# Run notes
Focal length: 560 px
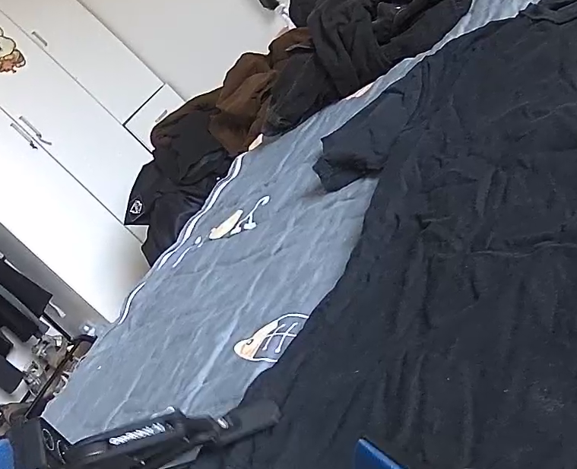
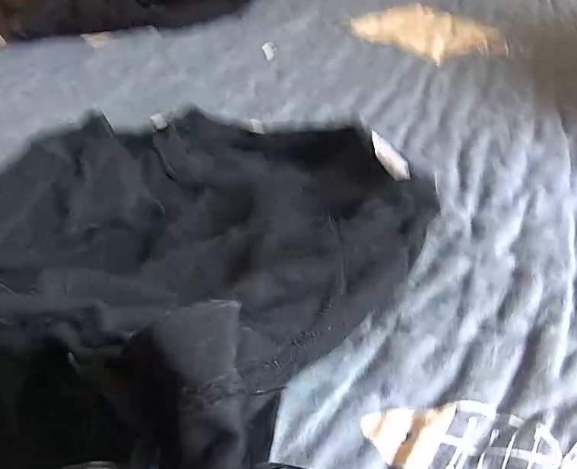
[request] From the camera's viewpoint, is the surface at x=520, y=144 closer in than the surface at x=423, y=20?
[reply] Yes
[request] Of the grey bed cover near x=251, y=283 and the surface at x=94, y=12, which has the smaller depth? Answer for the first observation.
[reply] The grey bed cover near x=251, y=283
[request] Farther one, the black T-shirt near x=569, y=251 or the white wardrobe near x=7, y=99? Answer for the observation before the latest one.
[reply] The white wardrobe
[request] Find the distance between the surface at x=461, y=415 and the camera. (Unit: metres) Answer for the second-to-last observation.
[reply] 0.29 metres
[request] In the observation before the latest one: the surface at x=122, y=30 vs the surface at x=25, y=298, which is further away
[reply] The surface at x=122, y=30
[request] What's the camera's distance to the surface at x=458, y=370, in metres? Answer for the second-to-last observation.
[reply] 0.31 metres
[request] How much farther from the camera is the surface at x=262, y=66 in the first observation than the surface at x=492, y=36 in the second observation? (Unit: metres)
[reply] 0.76 metres
